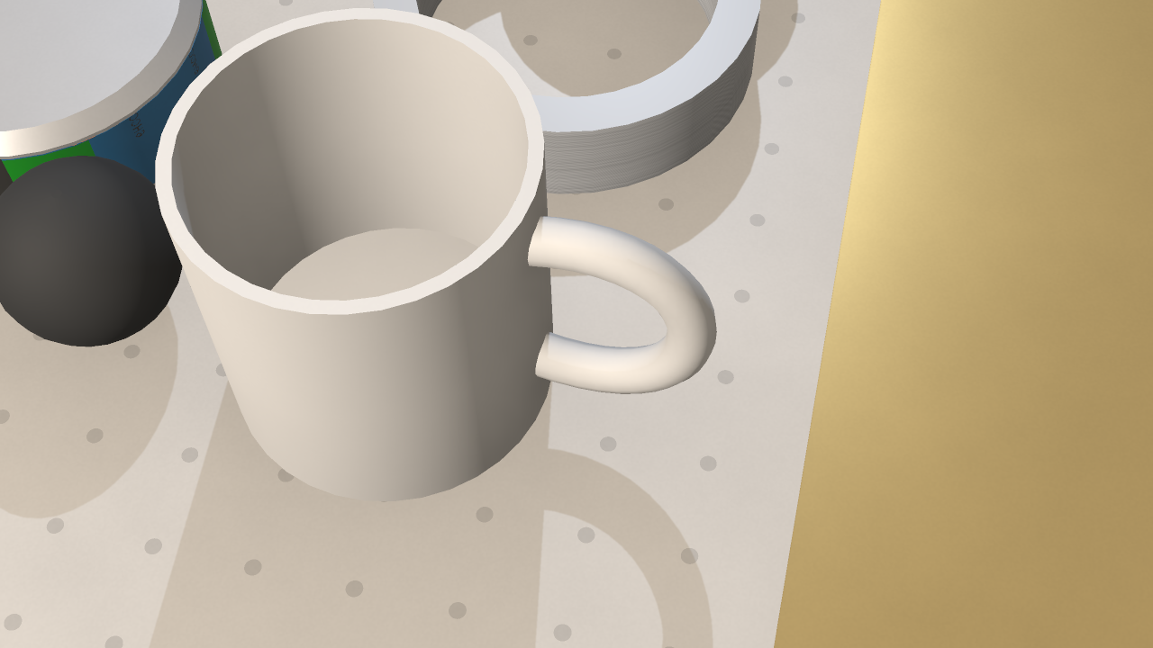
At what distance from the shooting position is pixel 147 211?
33.9 centimetres

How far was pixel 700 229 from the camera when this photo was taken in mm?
377

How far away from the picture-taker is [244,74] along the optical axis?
1.022 ft

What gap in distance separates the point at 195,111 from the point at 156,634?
0.11 meters

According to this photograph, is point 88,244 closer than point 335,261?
Yes

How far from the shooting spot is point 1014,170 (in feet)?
1.26

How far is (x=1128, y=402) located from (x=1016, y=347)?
0.03 metres

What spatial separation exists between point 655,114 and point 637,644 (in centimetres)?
12.4

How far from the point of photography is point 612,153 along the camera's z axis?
372 millimetres

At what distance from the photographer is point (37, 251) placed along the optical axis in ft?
1.08

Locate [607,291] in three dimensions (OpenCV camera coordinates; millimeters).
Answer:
(7, -8, 368)

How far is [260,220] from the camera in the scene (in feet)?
1.13

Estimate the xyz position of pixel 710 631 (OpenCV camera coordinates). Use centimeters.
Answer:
(2.8, 6.4, 32.3)

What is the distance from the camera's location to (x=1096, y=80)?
0.40 metres

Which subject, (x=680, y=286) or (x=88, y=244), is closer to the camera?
(x=680, y=286)

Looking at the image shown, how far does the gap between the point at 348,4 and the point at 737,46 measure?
110 millimetres
